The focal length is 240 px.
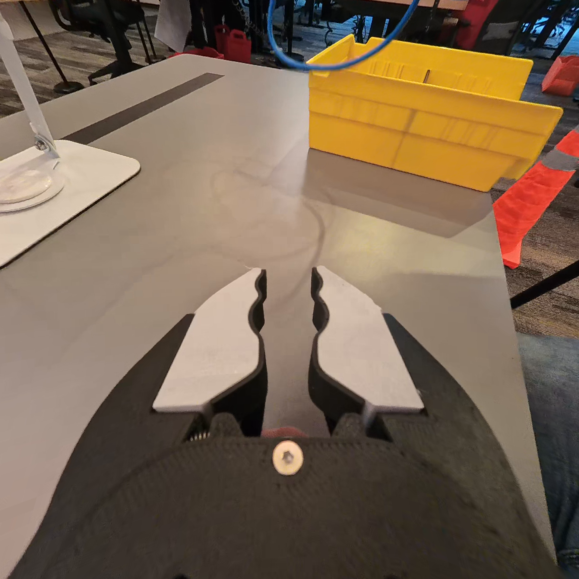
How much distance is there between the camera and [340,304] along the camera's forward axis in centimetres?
9.7

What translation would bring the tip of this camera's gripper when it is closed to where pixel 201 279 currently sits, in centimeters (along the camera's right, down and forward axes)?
(-8.3, 0.1, 8.6)

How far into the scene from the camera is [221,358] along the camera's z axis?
75 mm

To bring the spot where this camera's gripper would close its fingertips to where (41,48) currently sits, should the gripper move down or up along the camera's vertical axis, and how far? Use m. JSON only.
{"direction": "up", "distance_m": 2.954}

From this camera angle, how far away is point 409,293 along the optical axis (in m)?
0.23

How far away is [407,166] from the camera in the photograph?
0.35 meters

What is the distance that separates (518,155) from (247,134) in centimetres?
37.5

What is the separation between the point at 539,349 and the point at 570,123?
372.1 cm

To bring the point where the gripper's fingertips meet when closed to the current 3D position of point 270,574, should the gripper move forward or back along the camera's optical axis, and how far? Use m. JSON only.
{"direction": "back", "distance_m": 0.107}

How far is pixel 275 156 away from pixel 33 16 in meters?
5.51

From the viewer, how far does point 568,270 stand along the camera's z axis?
547 millimetres

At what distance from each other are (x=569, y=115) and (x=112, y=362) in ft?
14.11

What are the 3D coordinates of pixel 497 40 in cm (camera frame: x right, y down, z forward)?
(143.5, -171.7, 167.3)

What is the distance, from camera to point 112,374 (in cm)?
17.6

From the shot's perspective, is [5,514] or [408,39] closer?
[5,514]

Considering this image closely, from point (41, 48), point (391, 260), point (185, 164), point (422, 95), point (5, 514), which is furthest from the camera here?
point (41, 48)

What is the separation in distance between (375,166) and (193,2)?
3281 millimetres

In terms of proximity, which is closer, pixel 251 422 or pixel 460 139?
pixel 251 422

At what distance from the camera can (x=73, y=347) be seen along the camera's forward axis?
186 millimetres

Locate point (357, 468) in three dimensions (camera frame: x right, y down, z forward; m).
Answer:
(0.013, 0.035, 0.047)

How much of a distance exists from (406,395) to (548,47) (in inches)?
294.31

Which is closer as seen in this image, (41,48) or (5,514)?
(5,514)

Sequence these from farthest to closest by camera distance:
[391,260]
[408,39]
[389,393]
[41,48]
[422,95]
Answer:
[41,48] > [408,39] > [422,95] > [391,260] > [389,393]

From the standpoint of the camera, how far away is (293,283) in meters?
0.23

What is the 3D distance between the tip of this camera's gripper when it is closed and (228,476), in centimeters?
10.8

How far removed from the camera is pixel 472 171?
0.32 m

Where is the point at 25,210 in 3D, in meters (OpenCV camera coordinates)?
(-0.290, -0.087, 0.266)
